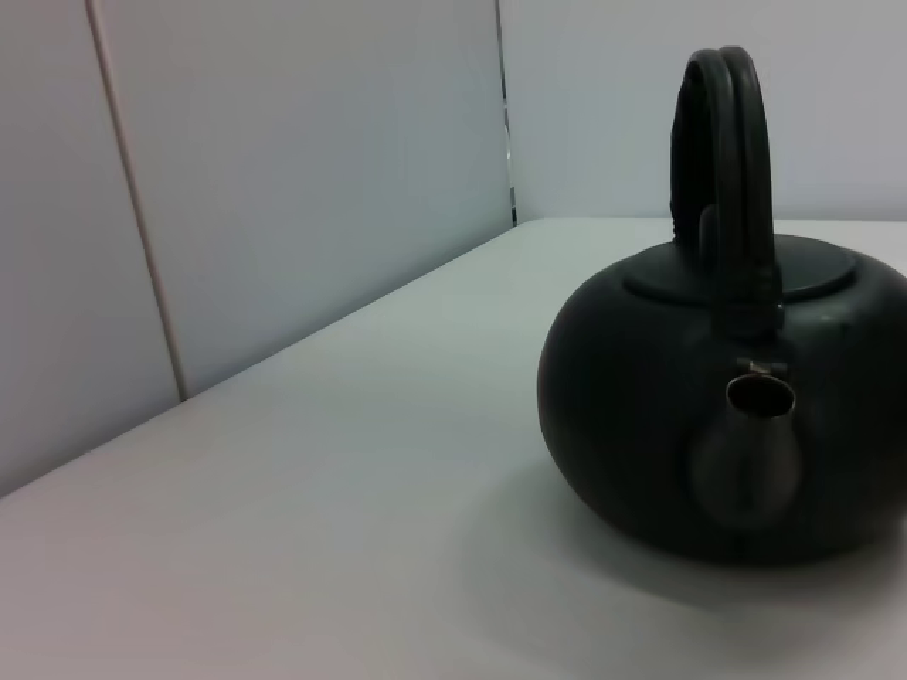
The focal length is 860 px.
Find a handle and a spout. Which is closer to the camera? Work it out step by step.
Handle: at (719, 133), depth: about 23.6 cm
Spout: at (744, 461), depth: about 21.0 cm
Comparison: 21.0 < 23.6
Closer: spout
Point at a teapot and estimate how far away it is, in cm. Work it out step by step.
Position in the image: (744, 318)
Endpoints: (722, 48), (722, 561)
Apparent span = 561 - 48 = 513 px
True span: about 15.4 cm
Depth = focal length * true span / apparent span = 860 * 15.4 / 513 = 25.8 cm
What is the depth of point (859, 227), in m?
0.63
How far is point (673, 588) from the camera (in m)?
0.27
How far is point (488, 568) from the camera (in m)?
0.29
